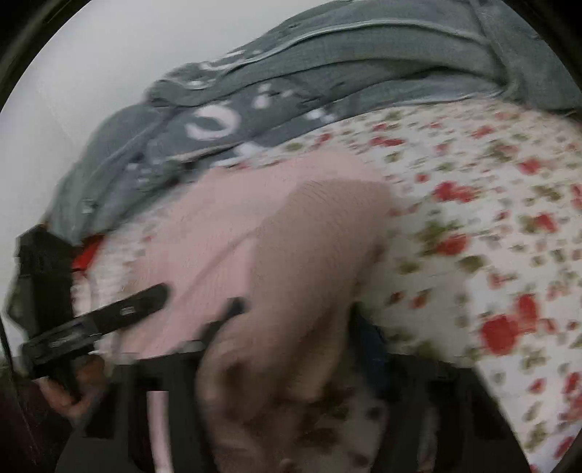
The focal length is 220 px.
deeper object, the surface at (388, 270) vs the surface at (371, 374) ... surface at (388, 270)
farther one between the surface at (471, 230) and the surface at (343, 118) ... surface at (343, 118)
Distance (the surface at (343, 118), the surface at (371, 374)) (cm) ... 29.7
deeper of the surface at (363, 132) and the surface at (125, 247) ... surface at (125, 247)
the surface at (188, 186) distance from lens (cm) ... 42.4
